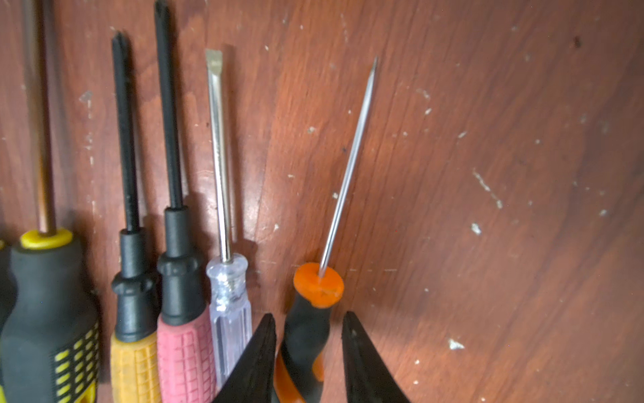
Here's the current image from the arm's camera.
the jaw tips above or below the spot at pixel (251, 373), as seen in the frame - above
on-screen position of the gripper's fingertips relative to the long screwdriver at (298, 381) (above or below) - above
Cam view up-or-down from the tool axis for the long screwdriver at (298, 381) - down
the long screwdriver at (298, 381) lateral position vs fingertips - 0.7 cm left
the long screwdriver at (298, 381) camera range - 9.0 cm
